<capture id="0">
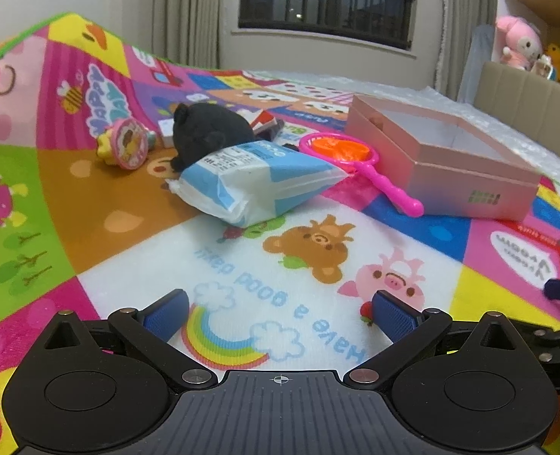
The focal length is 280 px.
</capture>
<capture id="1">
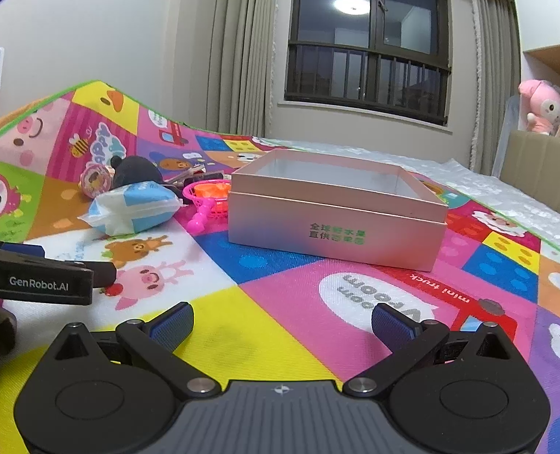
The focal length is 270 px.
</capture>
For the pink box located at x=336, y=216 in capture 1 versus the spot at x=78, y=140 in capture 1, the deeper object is the spot at x=78, y=140 in capture 1.
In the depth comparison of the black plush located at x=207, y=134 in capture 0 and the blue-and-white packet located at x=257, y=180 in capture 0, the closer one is the blue-and-white packet.
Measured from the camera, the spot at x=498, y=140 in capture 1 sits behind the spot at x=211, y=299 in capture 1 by 144cm.
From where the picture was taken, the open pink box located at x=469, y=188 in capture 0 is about 22cm away.
